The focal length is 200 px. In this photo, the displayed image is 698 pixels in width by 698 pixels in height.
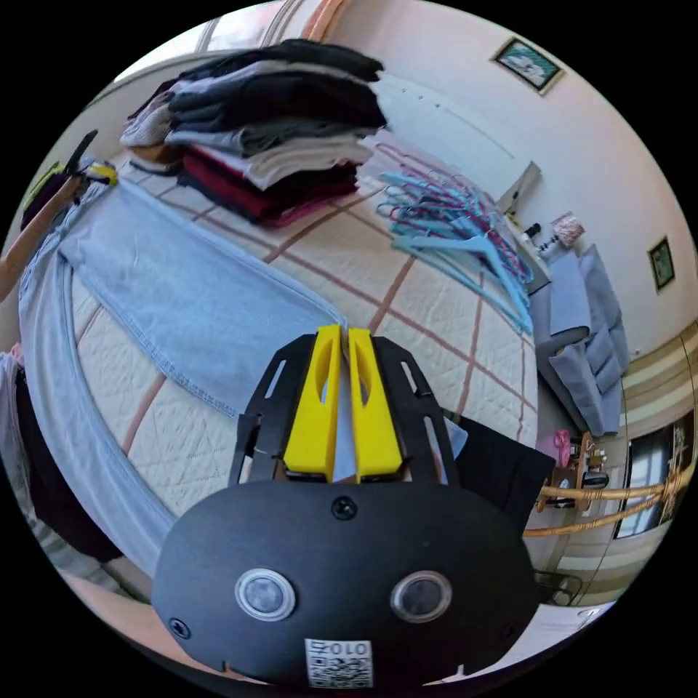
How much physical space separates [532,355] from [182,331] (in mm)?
769

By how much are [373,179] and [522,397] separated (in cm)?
72.1

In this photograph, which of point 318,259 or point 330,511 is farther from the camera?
point 318,259

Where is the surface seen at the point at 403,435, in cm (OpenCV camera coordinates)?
(1.9, 2.8, 6.8)

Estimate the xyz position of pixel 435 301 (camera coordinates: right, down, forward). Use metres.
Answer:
(0.162, -0.107, 0.361)

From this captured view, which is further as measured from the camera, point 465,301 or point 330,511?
point 465,301

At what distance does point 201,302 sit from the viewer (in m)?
0.225

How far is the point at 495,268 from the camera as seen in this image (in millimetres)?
445

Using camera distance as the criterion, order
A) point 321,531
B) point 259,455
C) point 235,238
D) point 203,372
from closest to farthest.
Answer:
point 321,531
point 259,455
point 203,372
point 235,238

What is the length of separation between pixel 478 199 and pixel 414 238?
36.8 cm

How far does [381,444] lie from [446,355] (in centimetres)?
30.0

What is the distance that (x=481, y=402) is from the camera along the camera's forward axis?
1.027ft

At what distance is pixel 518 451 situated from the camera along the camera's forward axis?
0.294 meters

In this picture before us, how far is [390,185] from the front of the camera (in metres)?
0.451

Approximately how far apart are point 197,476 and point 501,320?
0.648m

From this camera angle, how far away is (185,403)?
184 millimetres

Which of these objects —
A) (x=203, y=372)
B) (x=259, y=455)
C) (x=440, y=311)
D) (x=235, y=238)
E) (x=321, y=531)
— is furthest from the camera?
(x=440, y=311)

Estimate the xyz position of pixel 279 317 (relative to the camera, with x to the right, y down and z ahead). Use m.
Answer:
(-0.090, -0.051, 0.247)

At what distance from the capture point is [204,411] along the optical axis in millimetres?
190

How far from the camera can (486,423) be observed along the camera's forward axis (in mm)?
301

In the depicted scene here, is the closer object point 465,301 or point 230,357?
point 230,357

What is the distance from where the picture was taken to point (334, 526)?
4.1 cm

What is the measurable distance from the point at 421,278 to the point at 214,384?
1.281 ft
